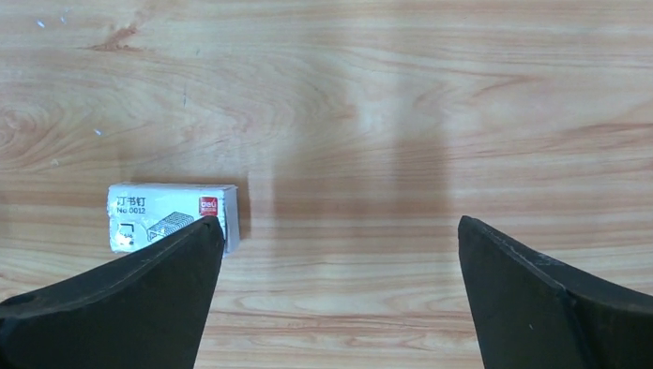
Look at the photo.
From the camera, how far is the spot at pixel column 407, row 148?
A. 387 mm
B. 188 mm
B
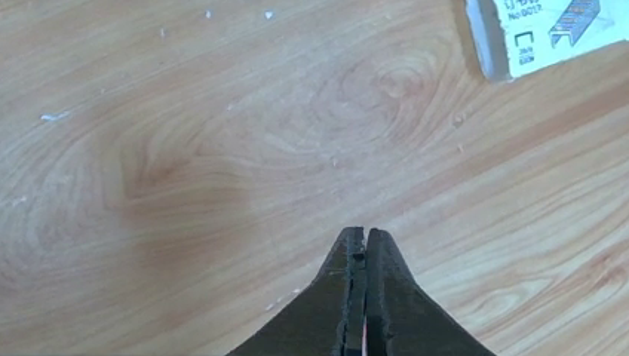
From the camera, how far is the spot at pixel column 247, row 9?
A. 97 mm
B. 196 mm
B
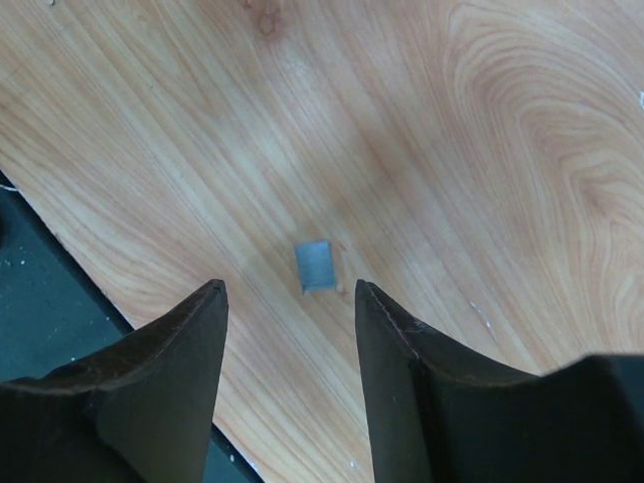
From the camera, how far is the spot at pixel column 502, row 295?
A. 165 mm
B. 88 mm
A
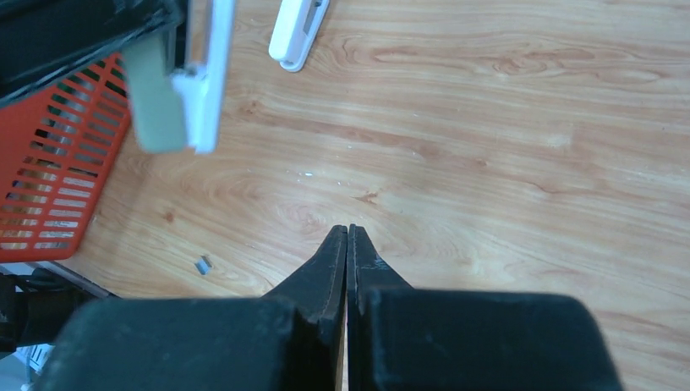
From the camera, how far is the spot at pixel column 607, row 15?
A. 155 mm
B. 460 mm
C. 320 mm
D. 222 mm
C
